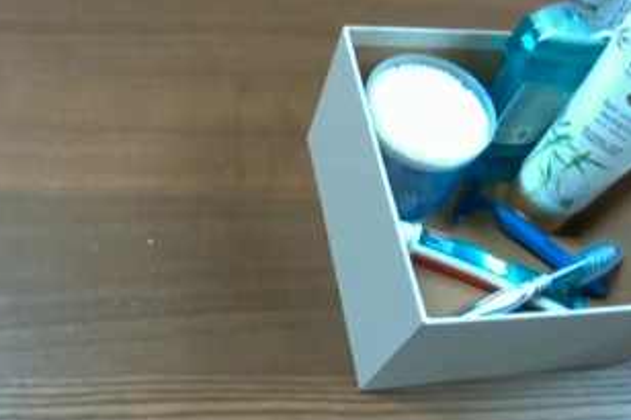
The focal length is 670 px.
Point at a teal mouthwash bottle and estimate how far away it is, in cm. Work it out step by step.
Position in the image: (556, 44)
Edges: (515, 32), (583, 78)
Size in the image = sqrt((583 - 515)^2 + (78 - 32)^2) = 82 px
Actual size ≈ 4.9 cm
Distance = focal length * actual size / size in the image = 670 * 4.9 / 82 = 40.0 cm
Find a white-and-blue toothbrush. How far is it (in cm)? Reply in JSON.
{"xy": [603, 255], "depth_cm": 41.6}
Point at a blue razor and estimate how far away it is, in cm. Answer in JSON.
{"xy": [521, 230], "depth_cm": 44.1}
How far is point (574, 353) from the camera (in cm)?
37.9
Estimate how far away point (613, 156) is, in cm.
38.4
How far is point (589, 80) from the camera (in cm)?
37.5
